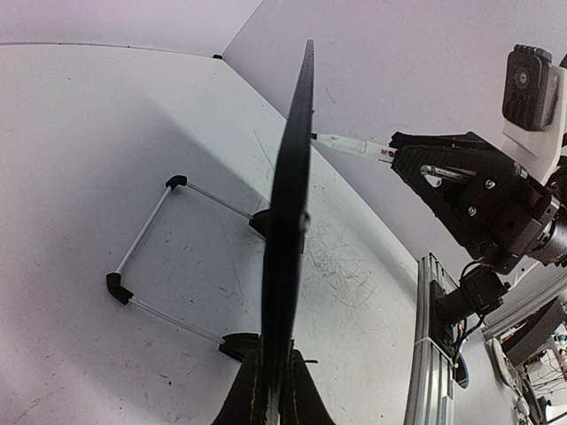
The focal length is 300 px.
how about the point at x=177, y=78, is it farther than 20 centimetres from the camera Yes
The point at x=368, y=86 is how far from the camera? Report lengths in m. 0.640
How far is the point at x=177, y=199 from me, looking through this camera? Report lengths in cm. 30.6
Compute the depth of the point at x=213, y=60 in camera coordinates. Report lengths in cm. 67.0
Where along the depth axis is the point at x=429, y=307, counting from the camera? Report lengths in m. 0.501
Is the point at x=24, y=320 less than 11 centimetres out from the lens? No
